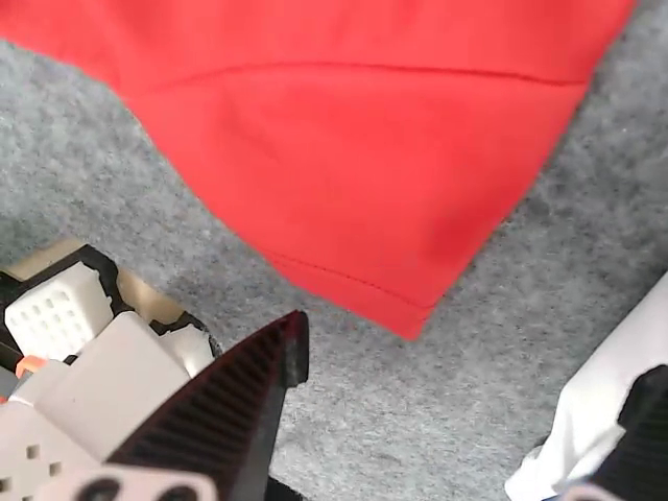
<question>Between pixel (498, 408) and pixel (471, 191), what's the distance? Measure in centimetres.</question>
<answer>10.2</answer>
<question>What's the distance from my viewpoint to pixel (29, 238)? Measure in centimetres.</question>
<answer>21.0</answer>
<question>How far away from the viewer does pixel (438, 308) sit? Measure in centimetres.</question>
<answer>17.5</answer>
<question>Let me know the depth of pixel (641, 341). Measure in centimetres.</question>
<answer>14.9</answer>
